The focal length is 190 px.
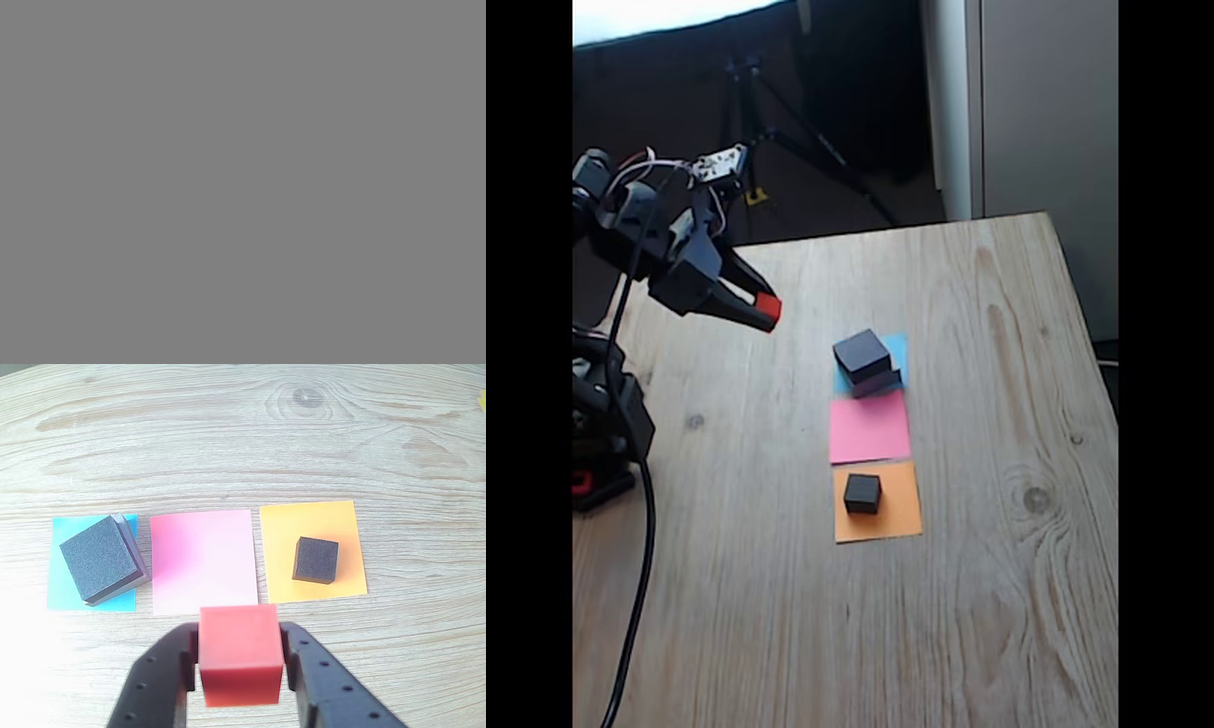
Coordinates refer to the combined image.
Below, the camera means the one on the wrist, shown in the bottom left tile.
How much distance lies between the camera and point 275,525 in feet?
0.825

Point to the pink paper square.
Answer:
(202, 560)

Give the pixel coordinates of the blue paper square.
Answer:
(64, 588)

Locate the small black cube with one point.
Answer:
(316, 560)

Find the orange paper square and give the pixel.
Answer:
[346, 527]

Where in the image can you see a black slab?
[99, 558]

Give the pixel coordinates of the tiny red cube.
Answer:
(239, 652)
